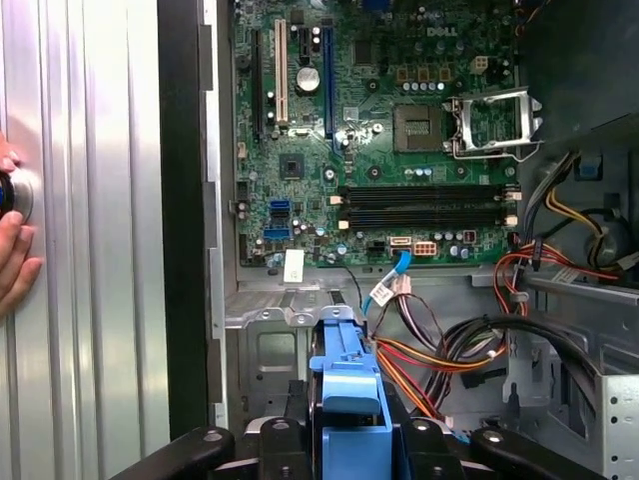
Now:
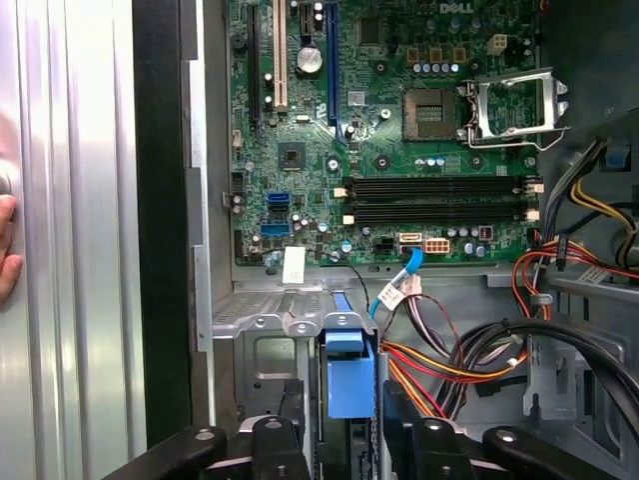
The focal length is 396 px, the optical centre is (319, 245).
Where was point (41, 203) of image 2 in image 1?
[60, 209]
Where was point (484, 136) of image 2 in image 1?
[468, 148]
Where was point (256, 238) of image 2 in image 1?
[259, 241]
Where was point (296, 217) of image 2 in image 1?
[295, 222]
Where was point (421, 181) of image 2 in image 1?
[410, 189]
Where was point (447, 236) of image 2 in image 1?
[434, 239]
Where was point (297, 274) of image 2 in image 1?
[296, 274]
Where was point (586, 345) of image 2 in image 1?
[557, 338]
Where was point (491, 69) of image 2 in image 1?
[474, 87]
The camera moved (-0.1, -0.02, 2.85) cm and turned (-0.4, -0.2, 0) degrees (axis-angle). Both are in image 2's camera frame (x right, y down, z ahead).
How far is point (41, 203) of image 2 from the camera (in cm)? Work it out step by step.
Same point in image 1: (60, 209)
Lens distortion: small
With the camera's turn undone = (60, 209) rotated by (0.4, 0.2, 0) degrees = (62, 206)
Parallax in x = 62 - 41 = 21 px
Pixels from centre = 62 - 319 = -257 px
Depth = (focal length * move right - pixels from centre * move ahead) / parallax = (396 * (-0.1) - (-257) * 2.85) / 21 = (-39.6 - (-732.45)) / 21 = 692.85 / 21 = 33.0 cm
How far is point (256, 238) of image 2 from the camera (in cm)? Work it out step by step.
Same point in image 1: (259, 241)
Lens distortion: small
With the camera's turn undone = (259, 241) rotated by (0.4, 0.2, 0) degrees = (260, 238)
Parallax in x = 260 - 256 = 4 px, too small to triangulate
Estimated depth ~ 30.2 cm
